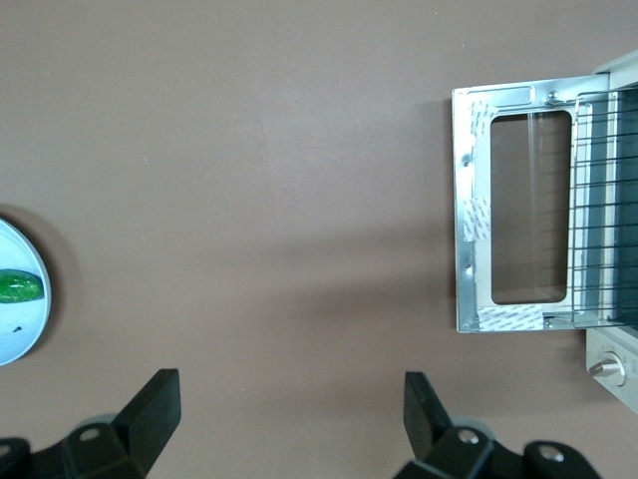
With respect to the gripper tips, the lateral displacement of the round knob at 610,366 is 33 centimeters right.
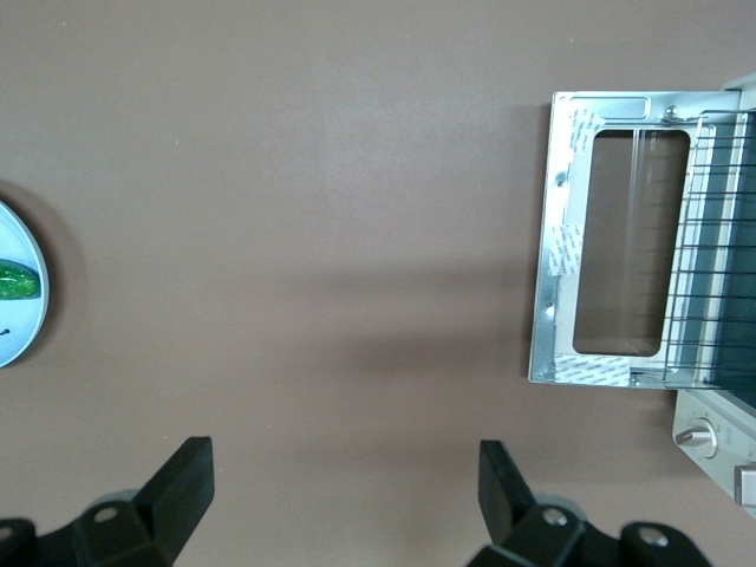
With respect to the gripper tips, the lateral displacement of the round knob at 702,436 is 31 centimeters right.
